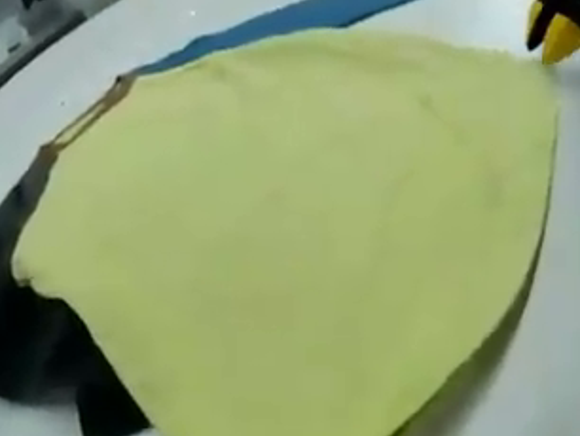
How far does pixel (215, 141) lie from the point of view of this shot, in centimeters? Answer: That's 26.8 cm.
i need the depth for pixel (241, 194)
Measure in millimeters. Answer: About 218 mm.
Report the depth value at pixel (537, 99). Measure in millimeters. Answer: About 240 mm from the camera.
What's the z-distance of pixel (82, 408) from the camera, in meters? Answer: Looks like 0.159 m.
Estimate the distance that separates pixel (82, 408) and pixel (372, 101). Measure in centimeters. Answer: Estimated: 24.4 cm.
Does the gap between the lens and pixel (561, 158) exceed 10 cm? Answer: yep
